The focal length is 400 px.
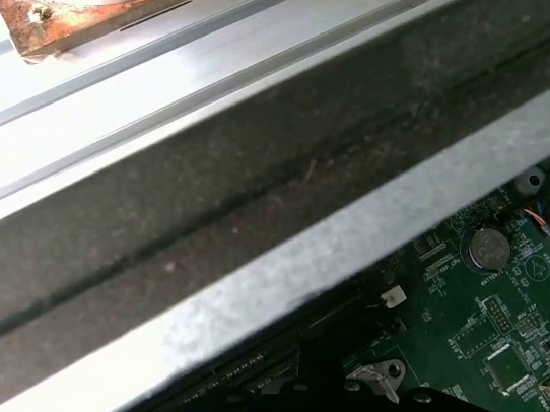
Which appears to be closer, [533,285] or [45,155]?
[533,285]

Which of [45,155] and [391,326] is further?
[45,155]

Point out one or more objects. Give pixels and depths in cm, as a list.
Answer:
- green motherboard [477, 334]: 17.8 cm

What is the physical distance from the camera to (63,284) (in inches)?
1.30

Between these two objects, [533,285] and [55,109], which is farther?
[55,109]

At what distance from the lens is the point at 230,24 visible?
23.4 centimetres

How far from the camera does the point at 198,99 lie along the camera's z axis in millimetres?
224

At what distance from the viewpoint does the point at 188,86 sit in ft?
0.739

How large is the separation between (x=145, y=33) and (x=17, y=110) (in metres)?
0.080

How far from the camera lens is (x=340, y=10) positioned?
238 millimetres

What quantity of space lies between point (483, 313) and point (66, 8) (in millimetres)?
268

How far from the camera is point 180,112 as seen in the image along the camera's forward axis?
22.2 cm

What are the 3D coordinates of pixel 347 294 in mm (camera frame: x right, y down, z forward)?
(32, 39, 177)

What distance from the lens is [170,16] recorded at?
0.764 feet

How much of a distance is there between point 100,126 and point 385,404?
0.195m

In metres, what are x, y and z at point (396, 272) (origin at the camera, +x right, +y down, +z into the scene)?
(0.056, 0.031, 0.183)

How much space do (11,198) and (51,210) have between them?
212 mm

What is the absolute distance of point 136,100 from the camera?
0.730 feet
